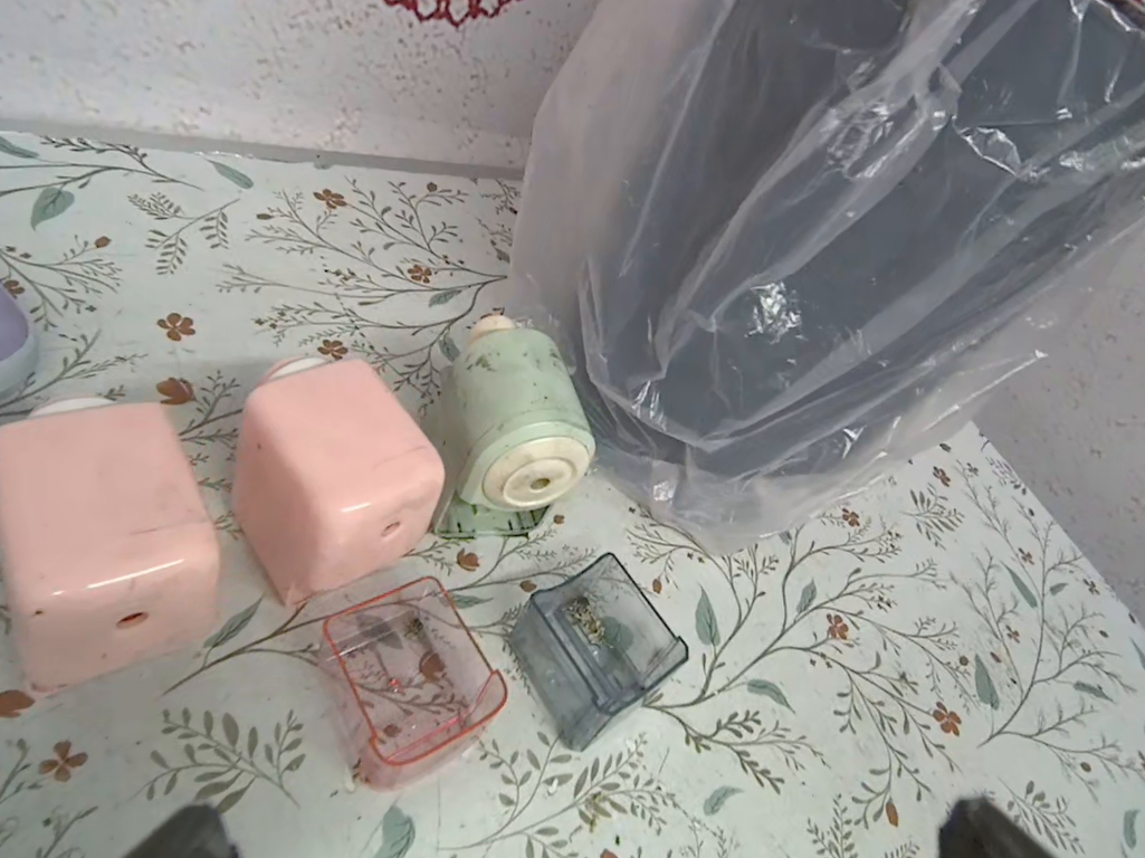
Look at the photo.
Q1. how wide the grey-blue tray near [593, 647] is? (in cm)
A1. 6.9

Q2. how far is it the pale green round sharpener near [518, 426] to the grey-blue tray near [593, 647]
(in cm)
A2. 10.0

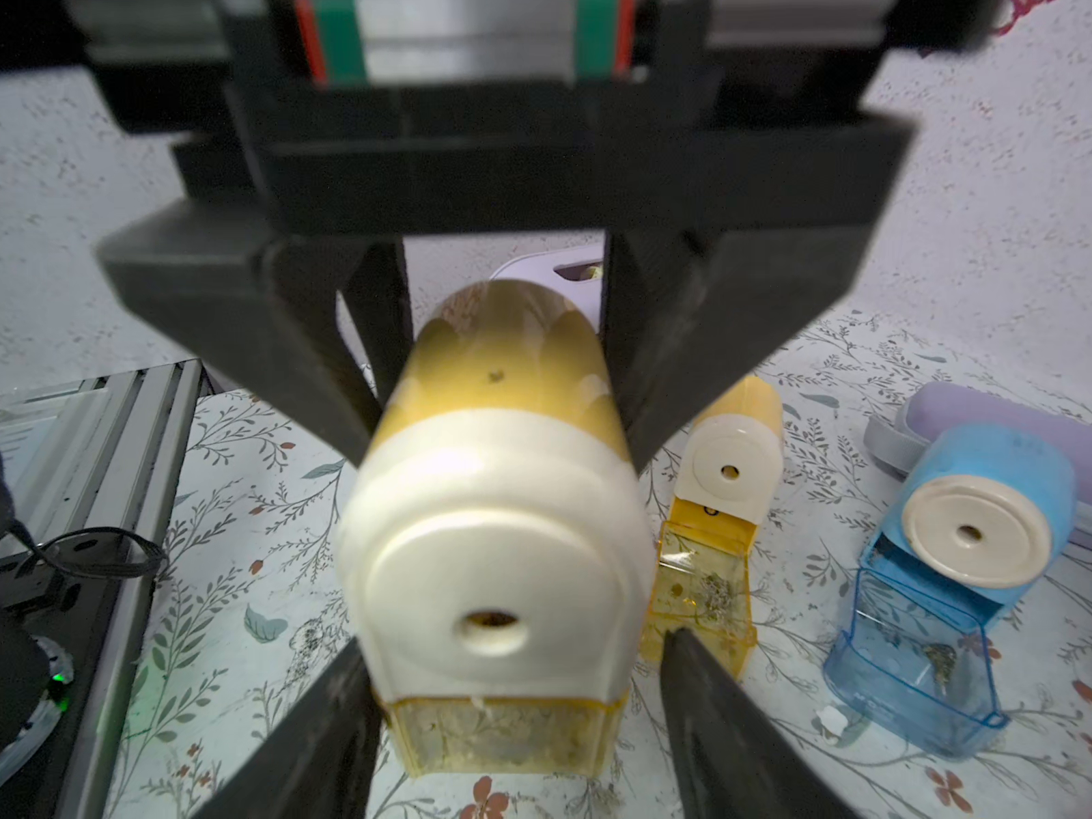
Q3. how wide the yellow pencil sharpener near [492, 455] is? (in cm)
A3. 4.1

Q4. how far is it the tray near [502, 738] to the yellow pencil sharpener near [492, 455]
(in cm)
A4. 6.2

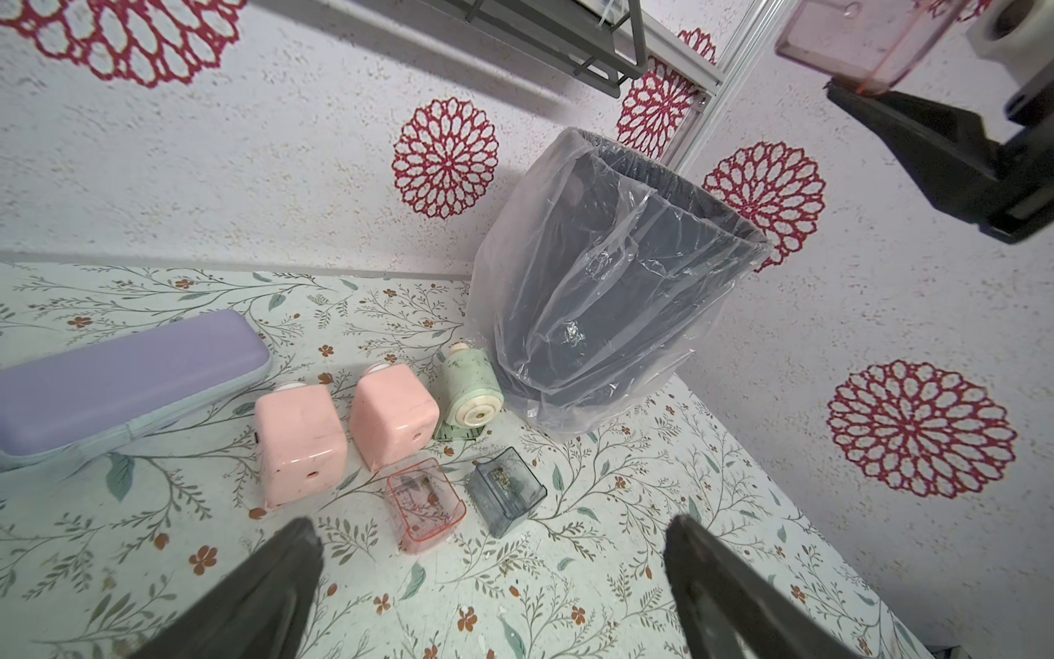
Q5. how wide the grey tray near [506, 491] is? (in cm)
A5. 6.8

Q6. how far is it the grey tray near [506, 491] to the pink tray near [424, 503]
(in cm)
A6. 8.2

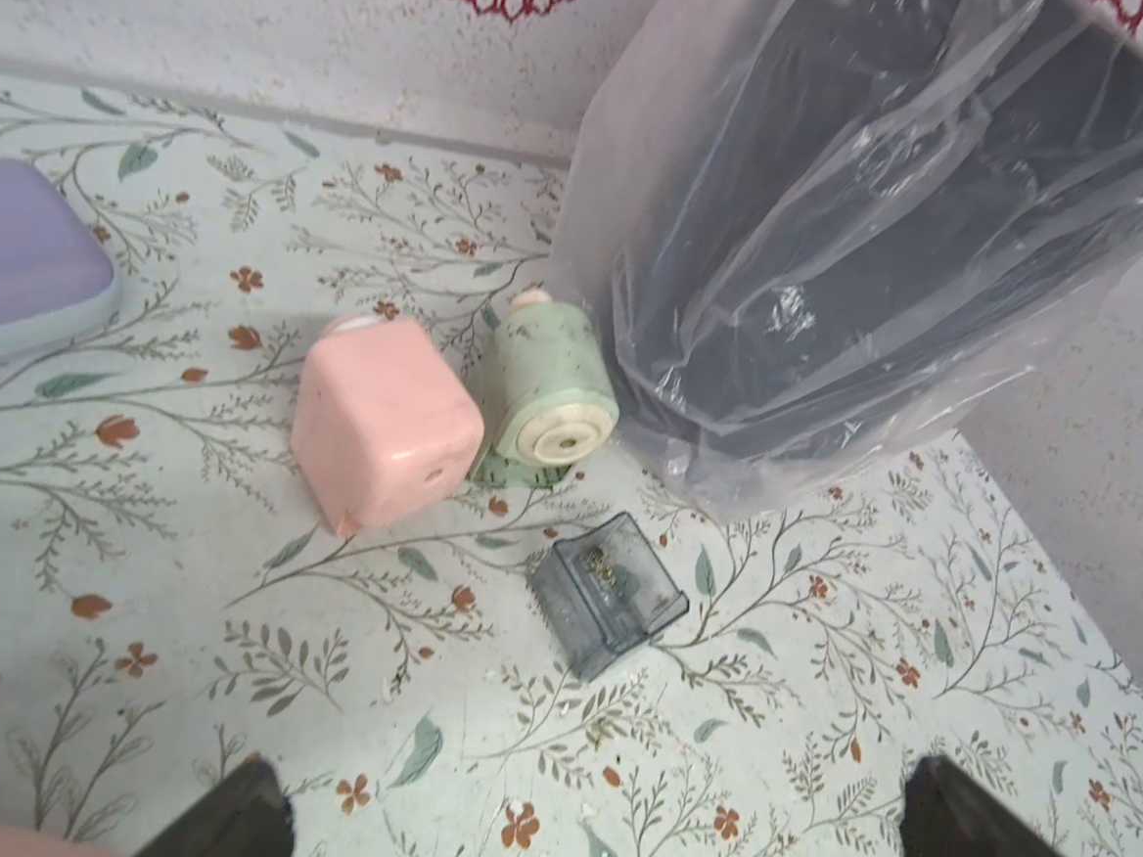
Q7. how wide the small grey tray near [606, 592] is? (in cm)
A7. 6.2

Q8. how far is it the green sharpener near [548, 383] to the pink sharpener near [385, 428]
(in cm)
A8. 7.6

